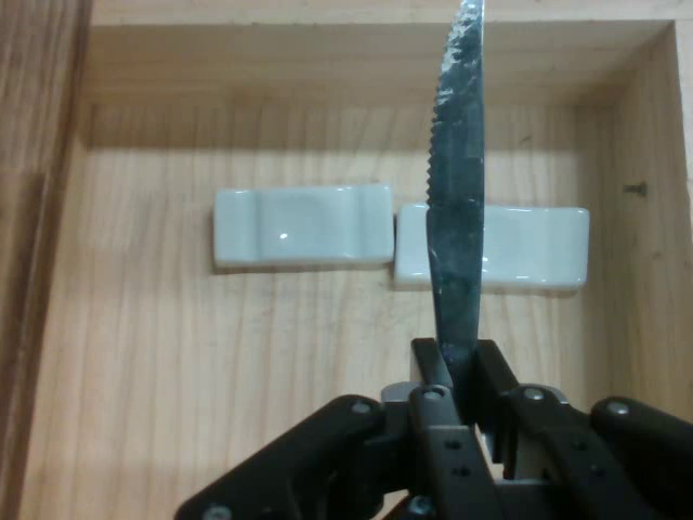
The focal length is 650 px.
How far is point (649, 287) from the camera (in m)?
0.340
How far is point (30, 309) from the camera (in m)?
0.278
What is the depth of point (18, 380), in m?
0.271
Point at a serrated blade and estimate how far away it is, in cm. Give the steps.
Position in the image: (456, 163)
Edge pixels: (430, 207), (483, 207)
Apparent size = 483 − 430 = 53 px
Actual size ≈ 1.4 cm
Distance = focal length × actual size ÷ apparent size = 650 × 1.4 ÷ 53 = 17.2 cm
